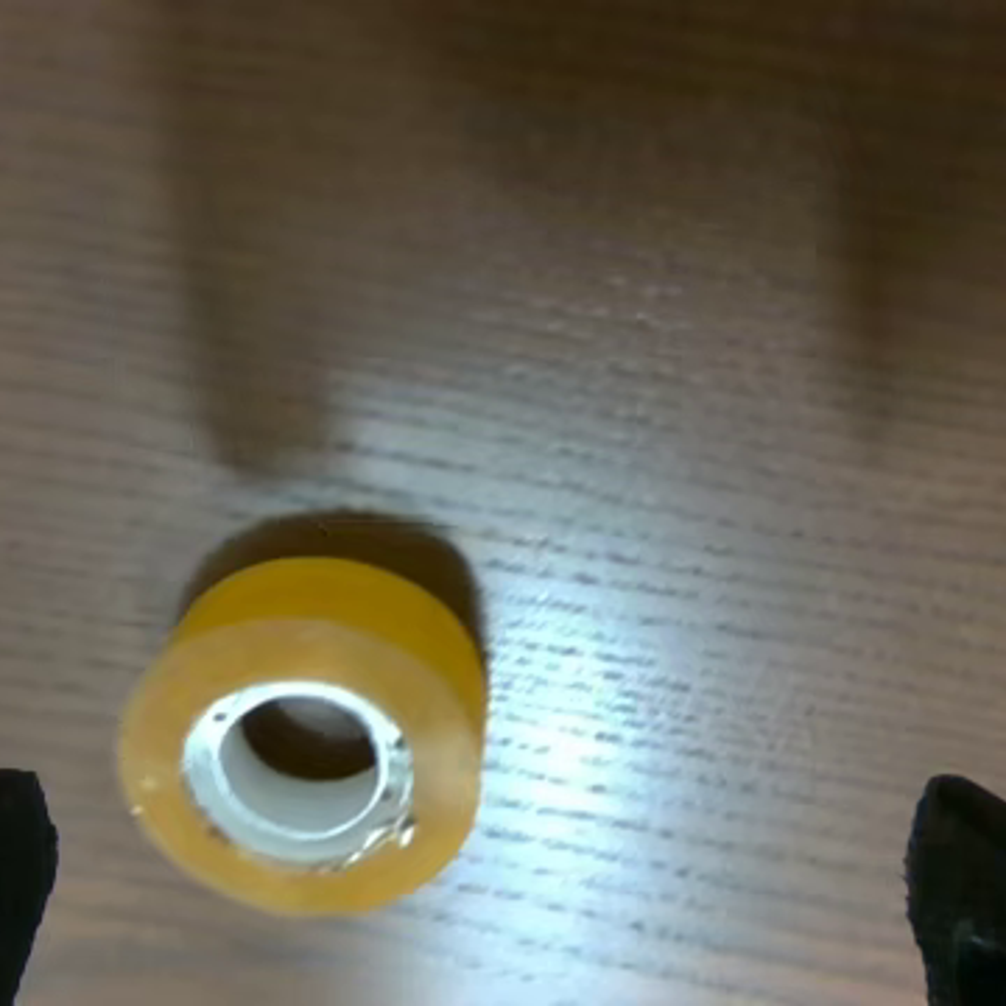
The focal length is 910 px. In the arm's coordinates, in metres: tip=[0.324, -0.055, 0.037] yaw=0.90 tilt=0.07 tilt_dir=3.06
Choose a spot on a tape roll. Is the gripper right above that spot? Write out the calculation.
Tape roll: at (311, 630)
Where the gripper would land: (470, 637)
Offset right in the picture ≈ -0.021 m
Offset up in the picture ≈ 0.004 m
Picture right, in the arm's axes = (cos(yaw), sin(yaw)) = (cos(0.90), sin(0.90)) = (0.622, 0.783)
Picture up, in the arm's axes = (-sin(yaw), cos(yaw)) = (-0.783, 0.622)
Move = offset right × picture right + offset up × picture up = -0.021 × (0.622, 0.783) + 0.004 × (-0.783, 0.622) = (-0.016, -0.014) m
Goal = tip + move = (0.324, -0.055) + (-0.016, -0.014) = (0.308, -0.069) m
Length of the move = √((-0.016)² + (-0.014)²) = 0.021 m
Lined up (within 0.02 m)? 0.021 ≥ 0.02, so no
